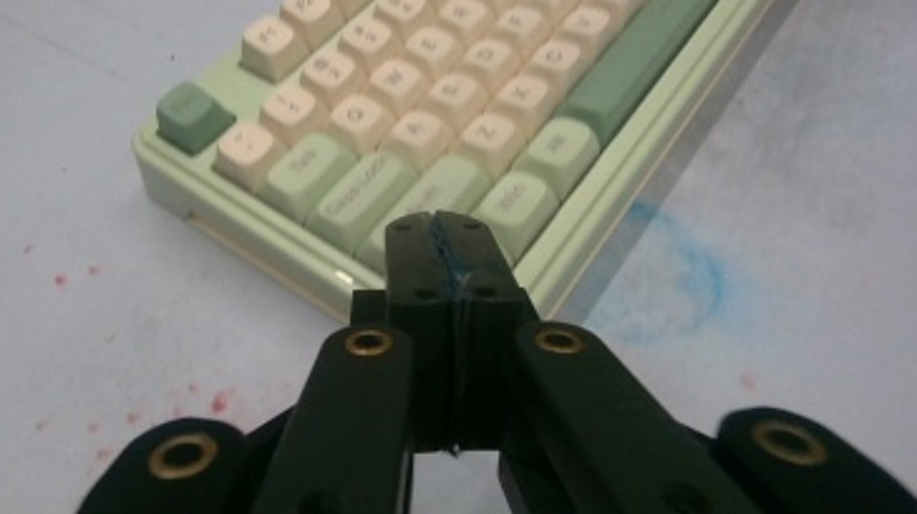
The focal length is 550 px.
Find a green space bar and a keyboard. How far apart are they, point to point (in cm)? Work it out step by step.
Green space bar: at (600, 102), depth ≈ 15.9 cm
Keyboard: at (495, 107), depth ≈ 16.4 cm
Difference in the image plane ≈ 3.0 cm
Depth difference = 16.4 - 15.9 = 0.5 cm
Distance = sqrt(difference in the image plane^2 + depth difference^2) = sqrt(3.0^2 + 0.5^2) = 3.0 cm
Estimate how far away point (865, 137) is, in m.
0.17
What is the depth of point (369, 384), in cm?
7.0
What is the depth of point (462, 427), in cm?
8.9
